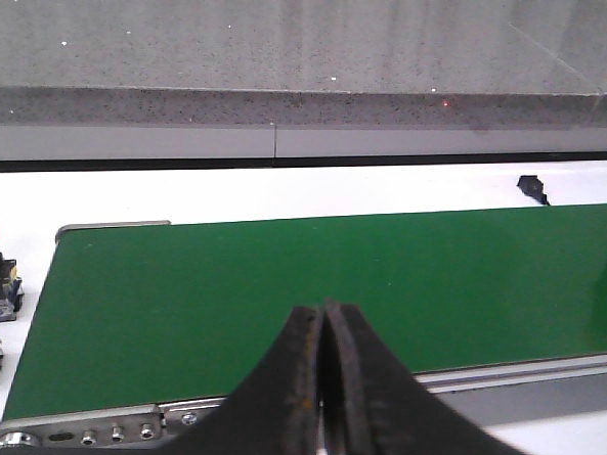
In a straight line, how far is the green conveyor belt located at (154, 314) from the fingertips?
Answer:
23.0 cm.
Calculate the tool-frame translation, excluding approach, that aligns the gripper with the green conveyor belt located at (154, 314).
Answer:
10.2 cm left; 9.4 cm down.
